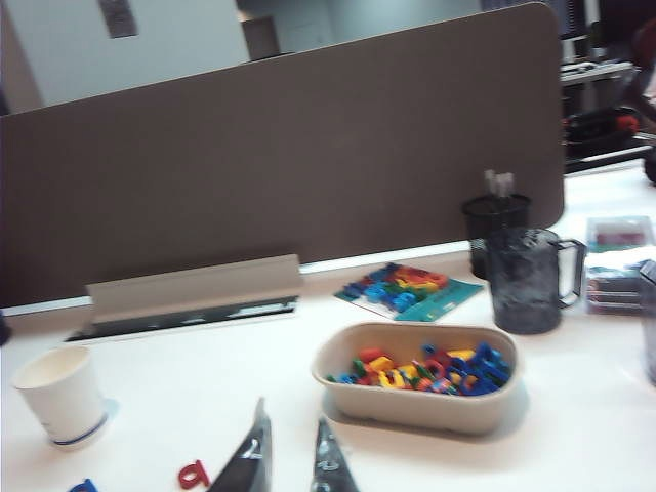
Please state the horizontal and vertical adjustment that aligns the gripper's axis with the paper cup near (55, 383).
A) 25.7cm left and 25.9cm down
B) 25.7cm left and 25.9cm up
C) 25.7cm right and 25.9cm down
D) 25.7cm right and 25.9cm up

A) 25.7cm left and 25.9cm down

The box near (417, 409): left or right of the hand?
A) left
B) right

B) right

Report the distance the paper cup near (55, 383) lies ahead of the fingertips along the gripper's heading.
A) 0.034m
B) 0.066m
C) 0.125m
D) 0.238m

D) 0.238m

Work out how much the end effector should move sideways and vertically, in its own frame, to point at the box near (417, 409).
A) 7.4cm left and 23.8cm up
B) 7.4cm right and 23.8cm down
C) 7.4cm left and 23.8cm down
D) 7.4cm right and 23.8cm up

B) 7.4cm right and 23.8cm down

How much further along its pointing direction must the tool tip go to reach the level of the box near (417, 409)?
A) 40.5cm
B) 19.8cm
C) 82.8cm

B) 19.8cm

